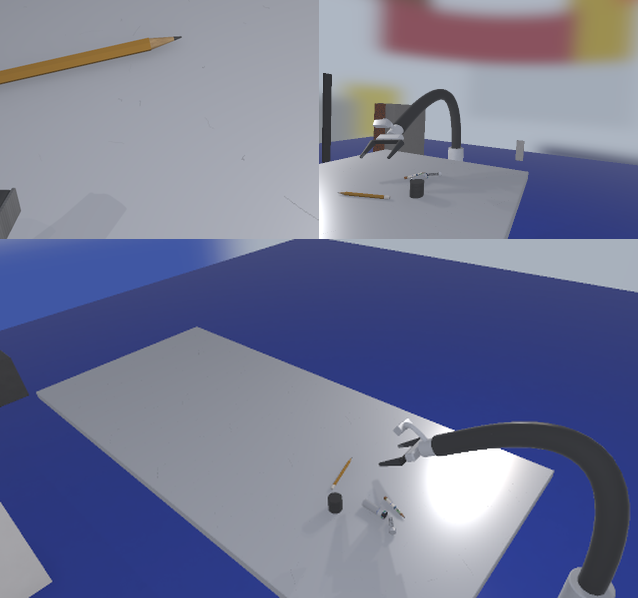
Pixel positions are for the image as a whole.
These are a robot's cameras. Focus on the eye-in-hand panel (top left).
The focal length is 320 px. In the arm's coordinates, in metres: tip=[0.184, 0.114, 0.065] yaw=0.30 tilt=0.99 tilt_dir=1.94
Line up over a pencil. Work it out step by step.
Pencil: at (66, 62)
Going straight down, the gripper lands at: (194, 233)
Offset right in the image ≈ -0.077 m
Offset up in the image ≈ 0.107 m
Image right, in the arm's axes = (cos(yaw), sin(yaw)) = (cos(0.30), sin(0.30)) = (0.955, 0.296)
Image up, in the arm's axes = (-sin(yaw), cos(yaw)) = (-0.296, 0.955)
Move = offset right × image right + offset up × image up = -0.077 × (0.955, 0.296) + 0.107 × (-0.296, 0.955) = (-0.105, 0.079) m
New position = tip + move = (0.184, 0.114) + (-0.105, 0.079) = (0.079, 0.193) m
Length of the move = √((-0.105)² + 0.079²) = 0.131 m
Lined up already (within 0.02 m)? 0.131 ≥ 0.02, so no
